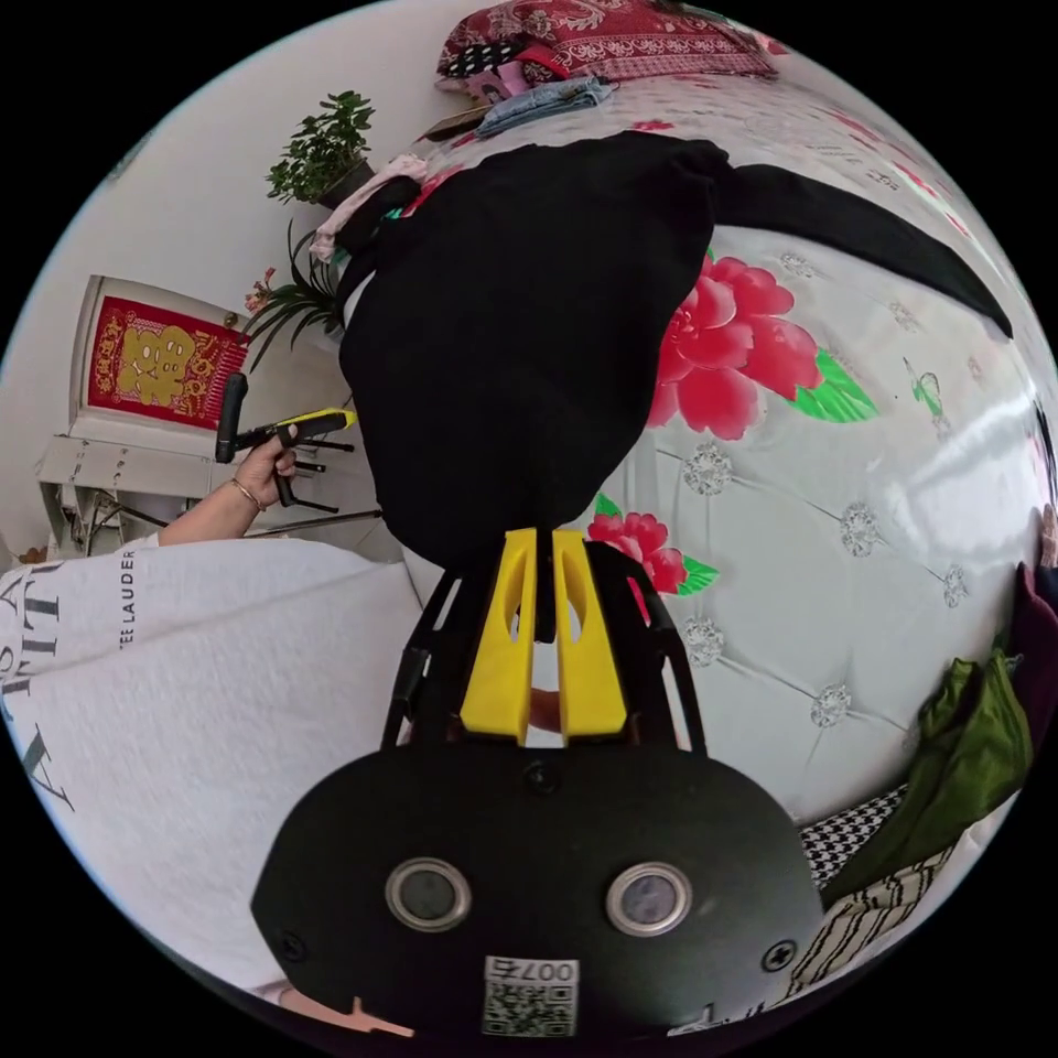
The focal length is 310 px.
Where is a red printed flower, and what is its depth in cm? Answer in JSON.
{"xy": [640, 538], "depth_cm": 20.5}
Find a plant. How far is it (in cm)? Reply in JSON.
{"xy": [310, 295], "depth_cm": 89.3}
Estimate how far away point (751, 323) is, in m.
0.169
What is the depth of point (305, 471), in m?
1.937
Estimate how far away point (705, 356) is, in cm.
18.7
